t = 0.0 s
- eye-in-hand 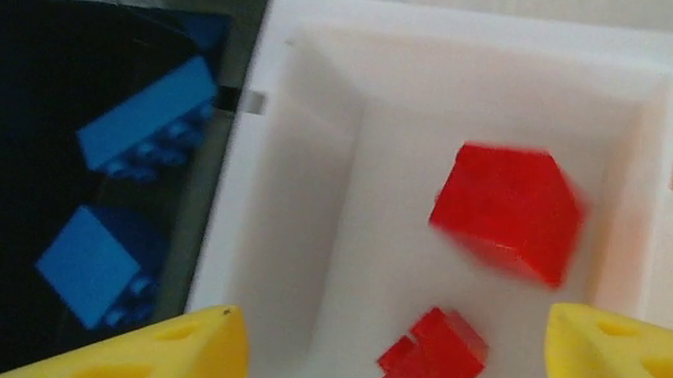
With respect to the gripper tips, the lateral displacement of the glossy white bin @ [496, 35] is 0.028 metres right.
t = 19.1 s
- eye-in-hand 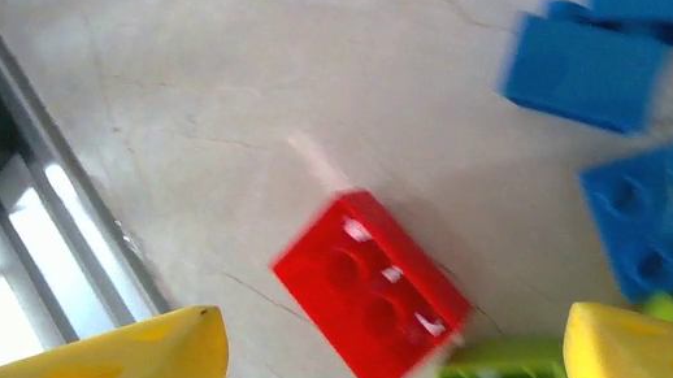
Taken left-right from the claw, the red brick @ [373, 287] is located 0.005 metres left.
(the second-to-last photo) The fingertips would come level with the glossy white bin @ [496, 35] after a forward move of 0.070 metres.
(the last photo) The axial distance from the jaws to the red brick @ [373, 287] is 0.037 metres.
